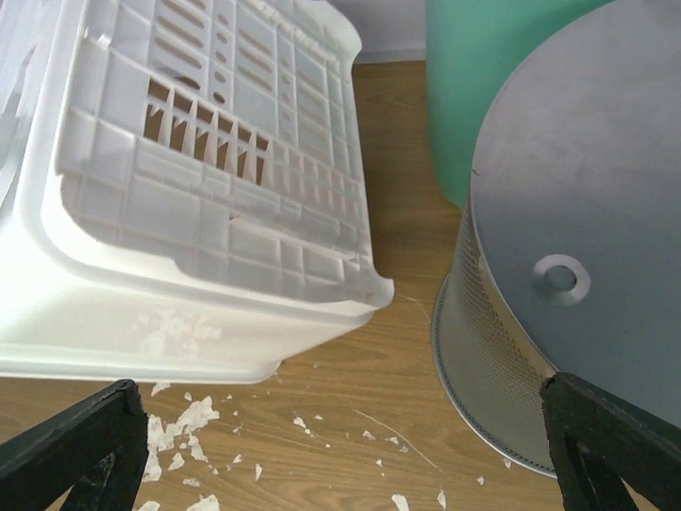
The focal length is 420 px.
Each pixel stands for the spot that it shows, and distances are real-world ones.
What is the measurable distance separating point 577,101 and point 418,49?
1.415ft

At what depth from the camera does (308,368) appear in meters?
0.415

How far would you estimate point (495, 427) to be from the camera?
31.4 cm

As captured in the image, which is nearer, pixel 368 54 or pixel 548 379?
pixel 548 379

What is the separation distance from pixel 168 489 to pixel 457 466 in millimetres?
277

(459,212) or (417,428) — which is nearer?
(417,428)

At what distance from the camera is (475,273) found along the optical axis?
0.165 metres

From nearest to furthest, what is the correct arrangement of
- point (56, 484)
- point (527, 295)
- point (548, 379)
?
point (56, 484)
point (548, 379)
point (527, 295)

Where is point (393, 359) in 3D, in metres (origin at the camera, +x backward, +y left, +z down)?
(-0.399, -0.049, 0.098)

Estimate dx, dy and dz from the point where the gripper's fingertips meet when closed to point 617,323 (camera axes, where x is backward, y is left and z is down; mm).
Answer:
(-34, -86, -12)

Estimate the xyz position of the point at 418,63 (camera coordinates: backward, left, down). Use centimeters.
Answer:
(-52.3, -9.7, -24.5)

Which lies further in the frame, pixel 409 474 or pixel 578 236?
pixel 409 474

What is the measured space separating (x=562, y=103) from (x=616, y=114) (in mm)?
19

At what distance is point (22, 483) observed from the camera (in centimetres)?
6.1

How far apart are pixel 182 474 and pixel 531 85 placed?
0.438m

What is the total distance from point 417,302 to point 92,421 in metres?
0.358

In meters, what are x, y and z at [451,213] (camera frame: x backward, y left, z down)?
(-0.439, -0.115, -0.046)

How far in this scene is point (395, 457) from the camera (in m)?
0.368

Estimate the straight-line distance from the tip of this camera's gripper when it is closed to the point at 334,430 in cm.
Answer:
32.0

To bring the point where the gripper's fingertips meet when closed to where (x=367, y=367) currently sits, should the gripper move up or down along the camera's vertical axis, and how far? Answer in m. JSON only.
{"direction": "down", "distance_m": 0.074}

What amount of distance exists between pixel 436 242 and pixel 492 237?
11.27 inches

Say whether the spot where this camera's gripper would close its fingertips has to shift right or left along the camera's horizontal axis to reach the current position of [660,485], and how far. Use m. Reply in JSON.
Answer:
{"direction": "right", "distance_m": 0.047}

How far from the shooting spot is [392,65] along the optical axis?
53.2 cm

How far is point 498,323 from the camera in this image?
15.8cm

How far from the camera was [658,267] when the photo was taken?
132mm

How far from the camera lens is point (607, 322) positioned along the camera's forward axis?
130 millimetres

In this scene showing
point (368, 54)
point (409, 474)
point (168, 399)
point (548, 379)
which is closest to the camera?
point (548, 379)
